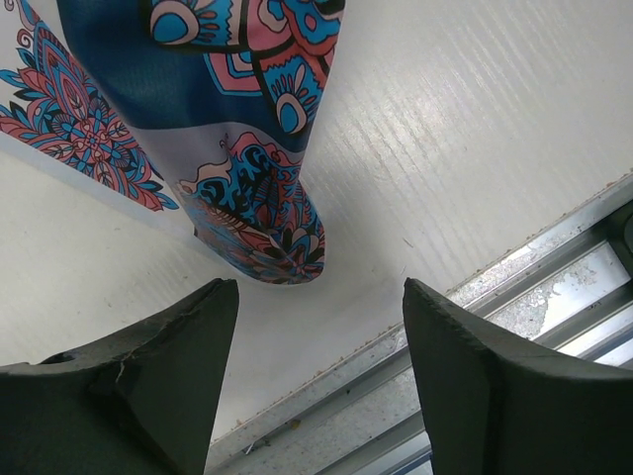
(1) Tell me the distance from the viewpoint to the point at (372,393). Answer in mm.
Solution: Approximately 174 mm
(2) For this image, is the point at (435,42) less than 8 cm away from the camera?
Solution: No
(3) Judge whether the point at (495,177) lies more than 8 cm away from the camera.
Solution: Yes
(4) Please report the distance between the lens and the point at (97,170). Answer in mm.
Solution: Approximately 167 mm
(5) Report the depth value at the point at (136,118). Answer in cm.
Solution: Approximately 10.1 cm
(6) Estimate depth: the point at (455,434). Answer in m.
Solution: Approximately 0.090 m
